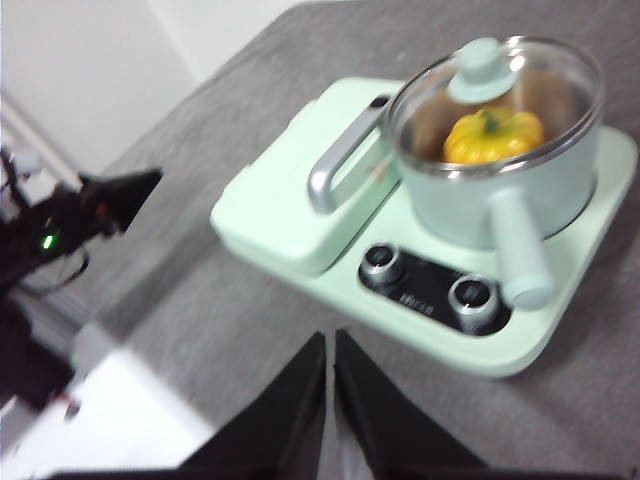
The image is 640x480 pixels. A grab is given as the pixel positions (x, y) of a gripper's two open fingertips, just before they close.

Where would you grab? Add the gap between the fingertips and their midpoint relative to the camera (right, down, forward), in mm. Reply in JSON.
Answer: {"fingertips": [[370, 242], [399, 297]], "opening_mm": 69, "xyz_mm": [48, 25, 388]}

